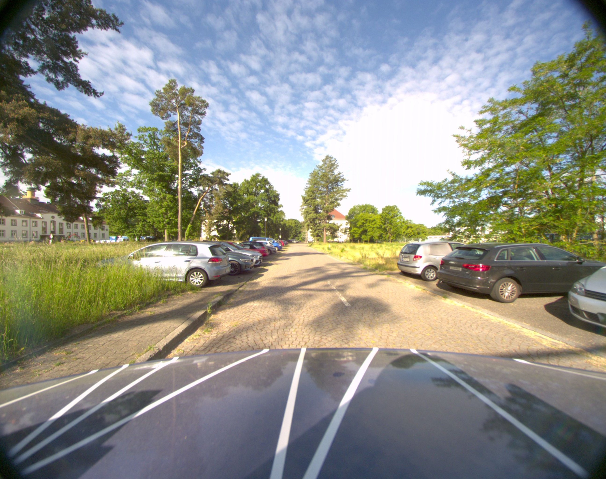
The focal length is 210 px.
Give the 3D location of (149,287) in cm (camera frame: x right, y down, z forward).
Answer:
(-375, 111, 518)

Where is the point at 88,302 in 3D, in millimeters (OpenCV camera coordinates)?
(-3411, 959, 3365)

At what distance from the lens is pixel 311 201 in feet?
233

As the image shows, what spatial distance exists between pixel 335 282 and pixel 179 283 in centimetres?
532

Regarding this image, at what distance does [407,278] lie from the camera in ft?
30.0

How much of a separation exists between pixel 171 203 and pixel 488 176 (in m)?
54.2

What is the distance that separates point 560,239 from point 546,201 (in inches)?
107

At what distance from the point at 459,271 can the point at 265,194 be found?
75.8 metres

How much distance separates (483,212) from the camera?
958 cm

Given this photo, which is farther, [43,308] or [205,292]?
[205,292]

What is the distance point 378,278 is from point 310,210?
6256 cm

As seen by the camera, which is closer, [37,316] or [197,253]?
[37,316]

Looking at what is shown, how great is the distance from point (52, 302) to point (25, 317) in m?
0.33

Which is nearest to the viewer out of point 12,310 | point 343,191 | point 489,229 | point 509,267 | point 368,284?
point 12,310

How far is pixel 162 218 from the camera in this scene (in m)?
47.9

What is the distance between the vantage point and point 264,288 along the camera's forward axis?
294 inches

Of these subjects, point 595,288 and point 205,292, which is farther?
point 205,292

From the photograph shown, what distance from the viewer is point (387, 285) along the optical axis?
7.95 metres

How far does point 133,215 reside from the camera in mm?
68858

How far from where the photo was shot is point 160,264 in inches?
254

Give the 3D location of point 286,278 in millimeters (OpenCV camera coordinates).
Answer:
(-750, 1552, 8932)

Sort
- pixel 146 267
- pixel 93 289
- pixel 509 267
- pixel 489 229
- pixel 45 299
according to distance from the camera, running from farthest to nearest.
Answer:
1. pixel 489 229
2. pixel 146 267
3. pixel 509 267
4. pixel 93 289
5. pixel 45 299

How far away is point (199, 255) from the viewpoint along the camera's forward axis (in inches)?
268
